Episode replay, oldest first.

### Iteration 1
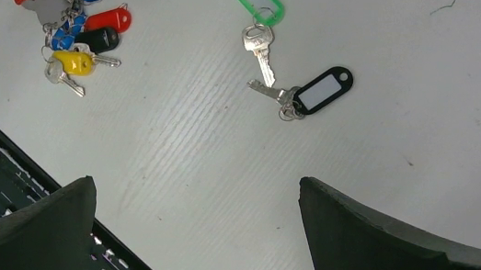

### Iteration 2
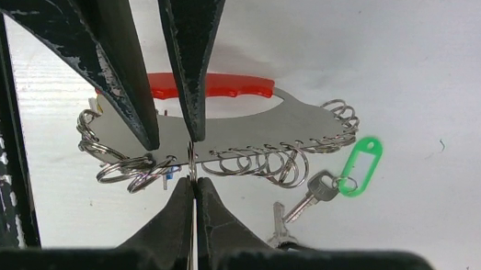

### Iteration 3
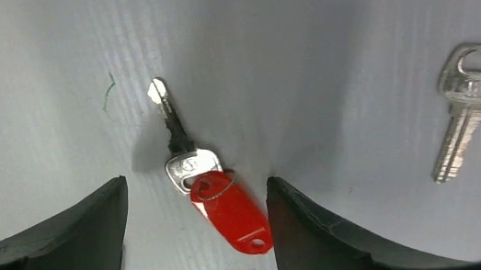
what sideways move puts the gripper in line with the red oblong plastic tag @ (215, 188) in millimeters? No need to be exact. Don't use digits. eight millimetres to the right
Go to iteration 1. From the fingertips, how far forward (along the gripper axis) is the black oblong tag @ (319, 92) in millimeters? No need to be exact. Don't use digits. one hundred twenty-one millimetres
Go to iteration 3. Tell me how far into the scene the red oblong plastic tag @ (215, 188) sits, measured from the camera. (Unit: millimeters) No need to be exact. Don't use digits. one hundred fifty-two millimetres
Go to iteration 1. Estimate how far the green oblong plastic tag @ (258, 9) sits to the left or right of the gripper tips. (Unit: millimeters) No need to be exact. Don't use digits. forty-nine millimetres to the right
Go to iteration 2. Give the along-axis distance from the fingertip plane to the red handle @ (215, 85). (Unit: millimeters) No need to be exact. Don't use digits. ninety-five millimetres
